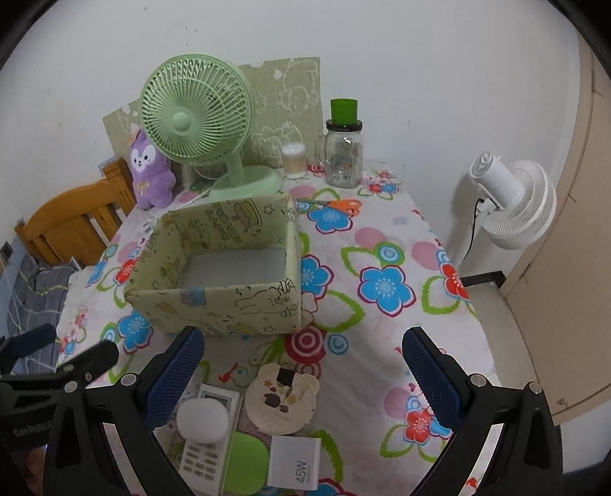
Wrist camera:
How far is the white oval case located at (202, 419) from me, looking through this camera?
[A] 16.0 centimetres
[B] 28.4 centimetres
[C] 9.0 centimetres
A
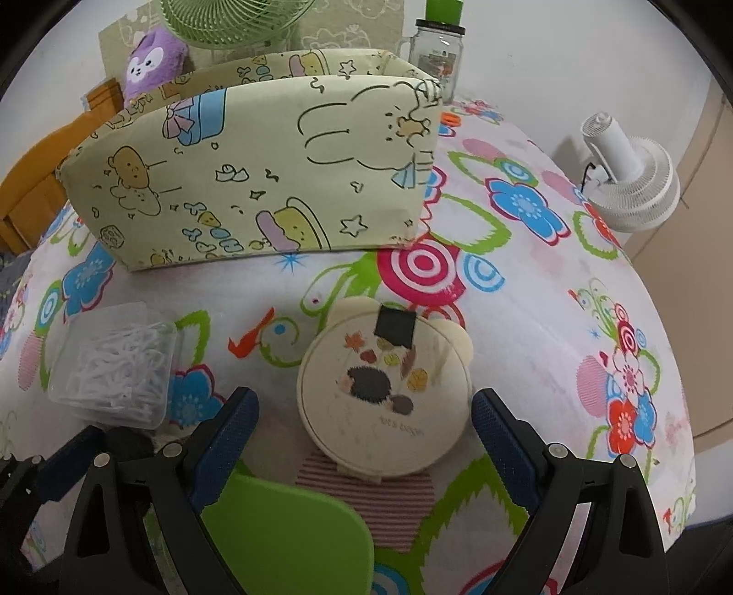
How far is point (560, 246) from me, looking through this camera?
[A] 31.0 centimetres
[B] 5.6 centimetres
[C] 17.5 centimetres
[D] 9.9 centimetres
C
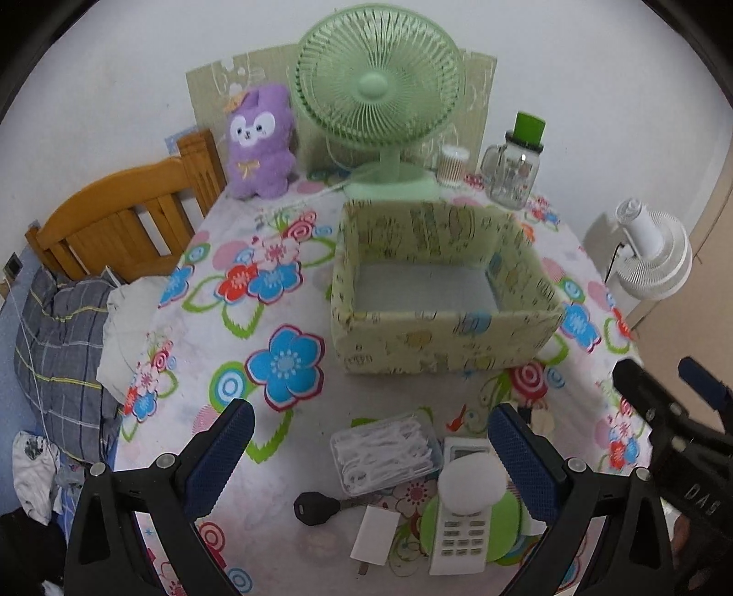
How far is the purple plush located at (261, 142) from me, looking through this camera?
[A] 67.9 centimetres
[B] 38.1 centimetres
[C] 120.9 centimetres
B
